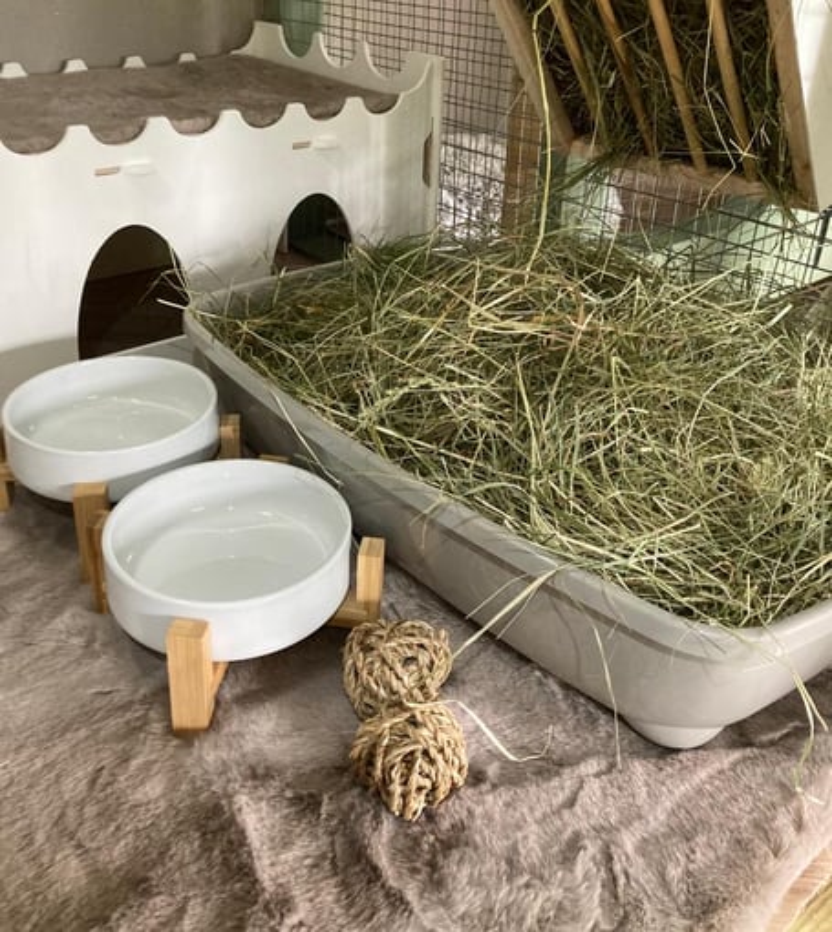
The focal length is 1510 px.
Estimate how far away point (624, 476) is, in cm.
84.3
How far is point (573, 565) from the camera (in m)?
0.782
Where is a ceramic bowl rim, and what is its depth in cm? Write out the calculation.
Position in the image: (236, 602)
Edge pixels: (103, 554), (352, 519)
Size in pixels = sqrt((352 - 103)^2 + (554 - 519)^2) = 251 px
Physical size: about 13.2 cm
Depth = focal length * physical size / size in pixels = 1510 * 13.2 / 251 = 79.4 cm
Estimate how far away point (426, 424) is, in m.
0.904
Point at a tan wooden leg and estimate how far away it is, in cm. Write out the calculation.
Position in the image: (191, 675)
Edge pixels: (189, 618), (194, 730)
Size in pixels = sqrt((194 - 189)^2 + (730 - 618)^2) = 112 px
Physical size: about 5.8 cm
Depth = focal length * physical size / size in pixels = 1510 * 5.8 / 112 = 78.2 cm
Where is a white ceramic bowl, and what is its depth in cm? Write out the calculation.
Position in the image: (229, 556)
Edge pixels: (105, 563), (348, 547)
Size in pixels = sqrt((348 - 105)^2 + (563 - 547)^2) = 244 px
Physical size: about 14.1 cm
Depth = focal length * physical size / size in pixels = 1510 * 14.1 / 244 = 87.3 cm
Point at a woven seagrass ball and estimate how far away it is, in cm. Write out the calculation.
Position in the image: (410, 757)
Edge pixels: (352, 764), (465, 751)
Size in pixels = sqrt((465 - 352)^2 + (764 - 751)^2) = 114 px
Physical size: about 5.7 cm
Depth = focal length * physical size / size in pixels = 1510 * 5.7 / 114 = 75.5 cm
